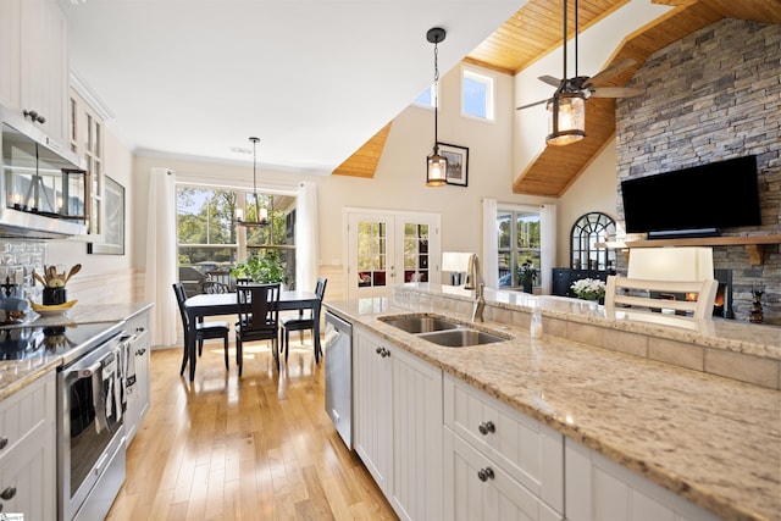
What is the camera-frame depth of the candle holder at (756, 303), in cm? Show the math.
Edge pixels: (757, 288), (756, 323)
Actual size parallel to the image plane ~ 37.2 cm
Size in pixels = sqrt((757 - 756)**2 + (323 - 288)**2) = 35 px
Focal length ~ 350 px
Distance from the camera = focal length * actual size / size in pixels = 350 * 37.2 / 35 = 372.0 cm
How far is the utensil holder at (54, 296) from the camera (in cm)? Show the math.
Edge pixels: (41, 296), (66, 296)
Actual size parallel to the image plane ~ 15.0 cm
Size in pixels = 66 - 41 = 25 px
Distance from the camera = focal length * actual size / size in pixels = 350 * 15.0 / 25 = 210.0 cm
